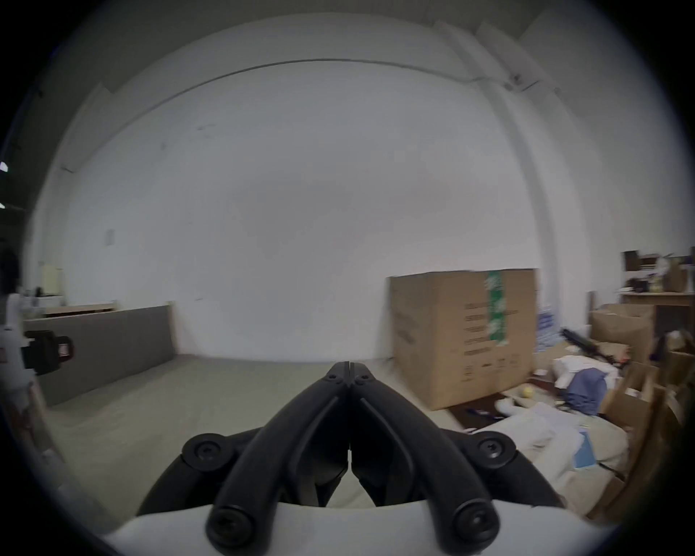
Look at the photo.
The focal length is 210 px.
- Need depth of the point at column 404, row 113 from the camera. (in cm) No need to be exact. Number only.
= 128
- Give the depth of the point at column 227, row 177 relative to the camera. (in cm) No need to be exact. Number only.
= 119
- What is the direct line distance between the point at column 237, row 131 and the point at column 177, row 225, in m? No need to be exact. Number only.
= 0.87
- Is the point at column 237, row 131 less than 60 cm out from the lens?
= nope
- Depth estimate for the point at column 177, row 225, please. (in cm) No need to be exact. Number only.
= 116
